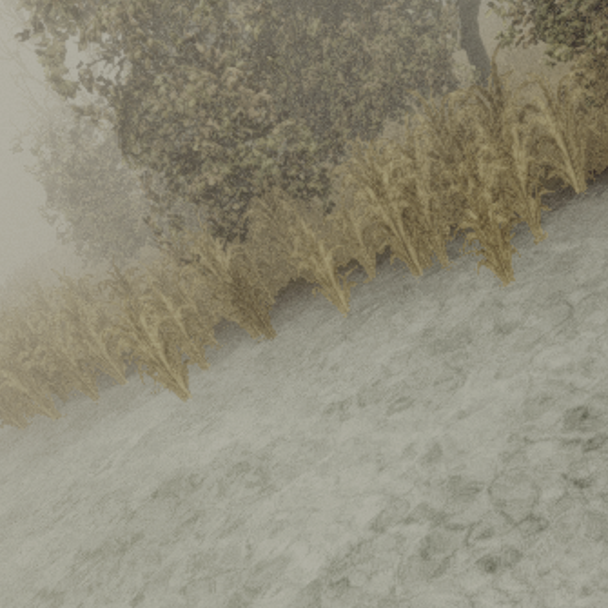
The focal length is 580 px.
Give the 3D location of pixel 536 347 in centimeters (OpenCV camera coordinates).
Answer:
(234, 48, 591)

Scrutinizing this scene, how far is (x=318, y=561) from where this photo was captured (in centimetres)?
482

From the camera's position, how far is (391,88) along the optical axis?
12.8 metres

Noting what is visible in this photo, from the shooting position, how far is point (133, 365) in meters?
12.4

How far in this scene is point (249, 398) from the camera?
823cm

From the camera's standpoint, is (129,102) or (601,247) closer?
(601,247)

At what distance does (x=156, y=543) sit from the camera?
627 cm

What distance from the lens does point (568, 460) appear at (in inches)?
175

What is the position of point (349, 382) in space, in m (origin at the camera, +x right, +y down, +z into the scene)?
(0.56, 1.02, 7.20)

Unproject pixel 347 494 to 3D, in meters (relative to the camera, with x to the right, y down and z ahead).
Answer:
(0.42, 1.86, 5.39)

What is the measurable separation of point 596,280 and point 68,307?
9804 millimetres

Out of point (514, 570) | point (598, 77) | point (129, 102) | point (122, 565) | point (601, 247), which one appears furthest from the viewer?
point (129, 102)

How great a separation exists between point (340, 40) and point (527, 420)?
9403 mm

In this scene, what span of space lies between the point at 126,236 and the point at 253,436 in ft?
43.8

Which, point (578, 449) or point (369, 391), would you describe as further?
point (369, 391)

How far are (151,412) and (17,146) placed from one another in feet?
46.3

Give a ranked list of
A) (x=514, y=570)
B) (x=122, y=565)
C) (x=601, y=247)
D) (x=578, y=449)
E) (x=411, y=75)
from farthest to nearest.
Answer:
(x=411, y=75), (x=601, y=247), (x=122, y=565), (x=578, y=449), (x=514, y=570)

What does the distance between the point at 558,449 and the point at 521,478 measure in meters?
0.39

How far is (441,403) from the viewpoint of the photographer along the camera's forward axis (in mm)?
5889

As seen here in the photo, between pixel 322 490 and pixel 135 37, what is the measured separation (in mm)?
6764

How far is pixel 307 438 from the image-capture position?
21.6ft

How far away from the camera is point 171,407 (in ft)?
30.8

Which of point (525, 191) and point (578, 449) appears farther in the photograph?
point (525, 191)
